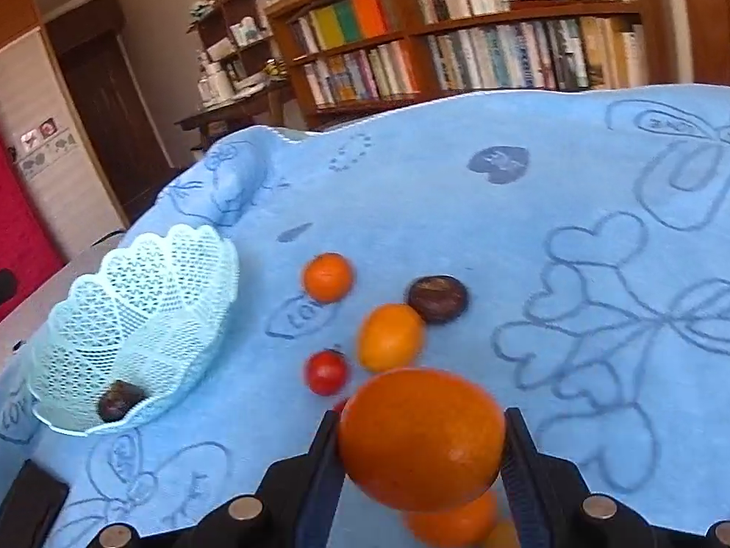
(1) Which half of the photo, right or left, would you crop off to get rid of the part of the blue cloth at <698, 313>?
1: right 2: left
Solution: 1
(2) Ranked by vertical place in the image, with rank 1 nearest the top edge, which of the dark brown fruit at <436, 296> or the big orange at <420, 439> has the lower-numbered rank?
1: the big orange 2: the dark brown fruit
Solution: 2
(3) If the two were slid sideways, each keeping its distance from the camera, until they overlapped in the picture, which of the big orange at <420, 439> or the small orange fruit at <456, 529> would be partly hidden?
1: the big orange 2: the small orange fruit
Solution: 2
